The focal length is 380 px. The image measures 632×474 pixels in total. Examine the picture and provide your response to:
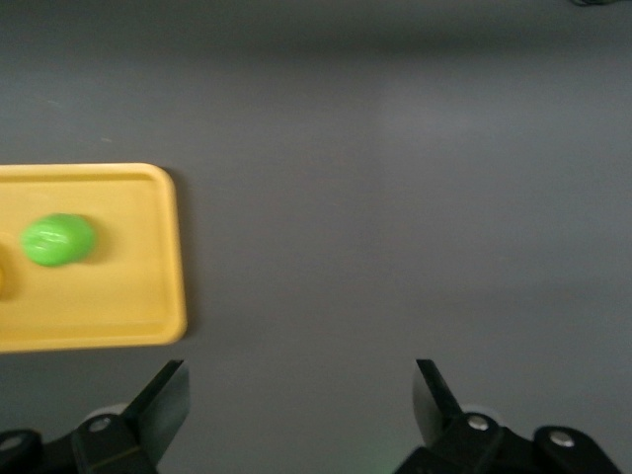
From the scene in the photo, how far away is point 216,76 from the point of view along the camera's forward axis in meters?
0.535

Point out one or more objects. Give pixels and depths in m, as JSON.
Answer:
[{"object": "tray", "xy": [119, 297], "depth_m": 0.577}]

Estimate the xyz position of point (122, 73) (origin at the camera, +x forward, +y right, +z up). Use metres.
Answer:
(0.525, -0.271, 0.229)

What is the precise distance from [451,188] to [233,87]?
359 millimetres

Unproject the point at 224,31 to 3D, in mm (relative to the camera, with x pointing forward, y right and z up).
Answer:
(526, -130, 288)

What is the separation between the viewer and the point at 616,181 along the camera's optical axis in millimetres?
615

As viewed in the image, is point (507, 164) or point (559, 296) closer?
point (507, 164)

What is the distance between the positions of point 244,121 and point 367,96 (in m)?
0.184

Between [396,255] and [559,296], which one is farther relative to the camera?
[559,296]

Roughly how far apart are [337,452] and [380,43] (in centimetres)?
66.4

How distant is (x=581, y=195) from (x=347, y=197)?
384 millimetres

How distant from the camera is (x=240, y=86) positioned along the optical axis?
1.773 feet

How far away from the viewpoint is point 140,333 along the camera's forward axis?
57.6 cm

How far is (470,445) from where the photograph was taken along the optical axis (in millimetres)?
95

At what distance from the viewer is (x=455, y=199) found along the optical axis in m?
0.597

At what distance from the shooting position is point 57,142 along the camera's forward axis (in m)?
0.533

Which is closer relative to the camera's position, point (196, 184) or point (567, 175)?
point (196, 184)

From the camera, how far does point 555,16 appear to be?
0.561 metres
